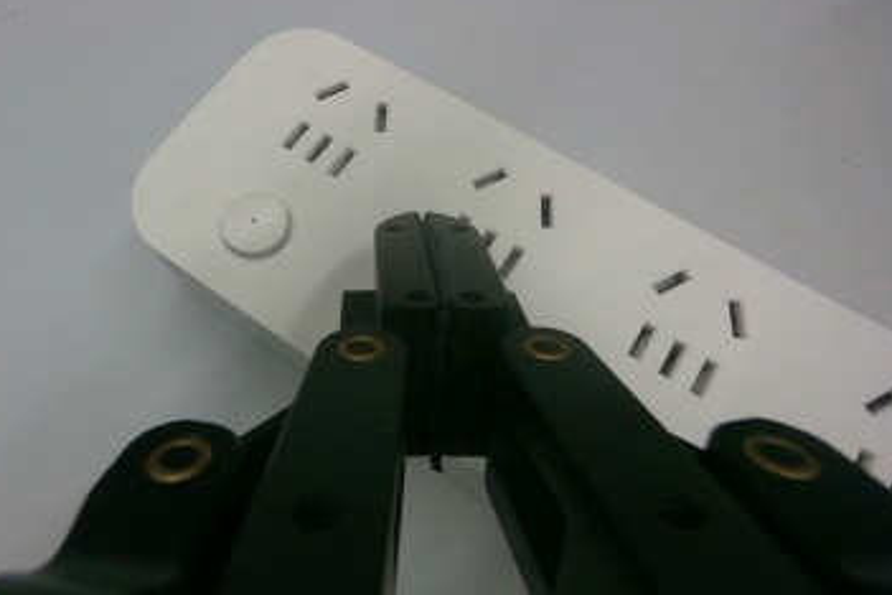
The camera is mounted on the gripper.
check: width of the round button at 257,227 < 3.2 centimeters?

yes

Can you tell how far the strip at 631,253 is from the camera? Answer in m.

0.112 meters

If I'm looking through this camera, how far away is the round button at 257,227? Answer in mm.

114 millimeters

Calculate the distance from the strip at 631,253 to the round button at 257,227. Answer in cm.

7.6 centimeters

